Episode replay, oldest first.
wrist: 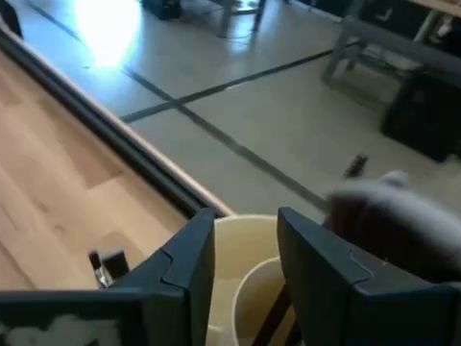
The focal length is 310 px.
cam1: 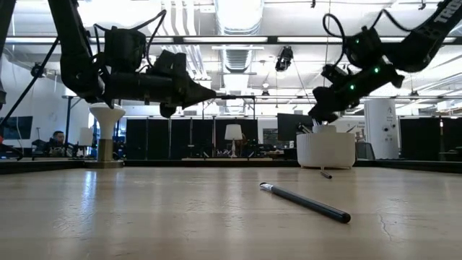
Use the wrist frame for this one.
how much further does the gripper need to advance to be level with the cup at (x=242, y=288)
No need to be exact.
Roughly 8 mm
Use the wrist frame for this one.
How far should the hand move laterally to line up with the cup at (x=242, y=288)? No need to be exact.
Left 2 mm
